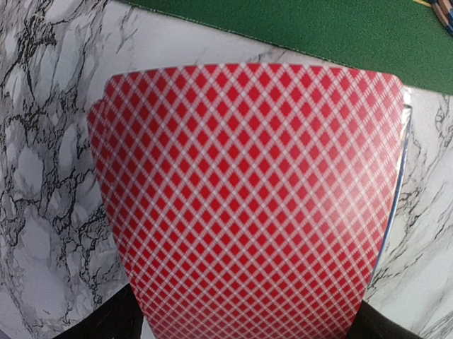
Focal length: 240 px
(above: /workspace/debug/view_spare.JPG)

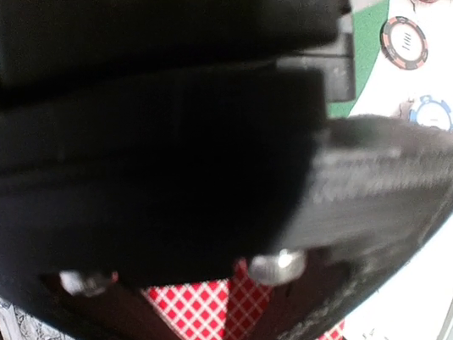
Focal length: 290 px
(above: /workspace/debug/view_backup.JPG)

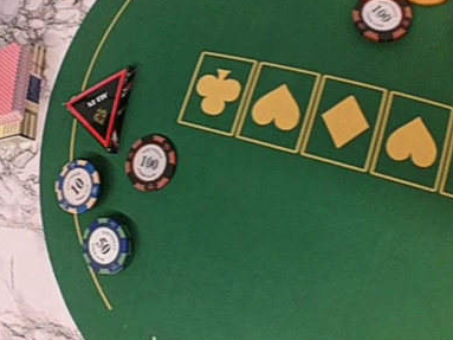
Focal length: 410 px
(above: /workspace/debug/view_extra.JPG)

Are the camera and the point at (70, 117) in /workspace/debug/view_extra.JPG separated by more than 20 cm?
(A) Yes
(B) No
(A)
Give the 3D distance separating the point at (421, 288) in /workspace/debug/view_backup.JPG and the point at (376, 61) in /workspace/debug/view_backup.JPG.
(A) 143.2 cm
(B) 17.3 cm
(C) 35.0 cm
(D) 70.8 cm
(B)
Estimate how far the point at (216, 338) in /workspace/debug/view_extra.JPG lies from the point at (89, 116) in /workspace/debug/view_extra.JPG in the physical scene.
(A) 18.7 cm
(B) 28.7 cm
(A)
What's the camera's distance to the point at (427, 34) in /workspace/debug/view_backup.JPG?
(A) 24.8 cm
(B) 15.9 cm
(B)
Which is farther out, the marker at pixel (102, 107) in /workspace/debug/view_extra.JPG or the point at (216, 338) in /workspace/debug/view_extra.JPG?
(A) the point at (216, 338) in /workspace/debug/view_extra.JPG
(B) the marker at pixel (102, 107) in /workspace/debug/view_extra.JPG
(B)
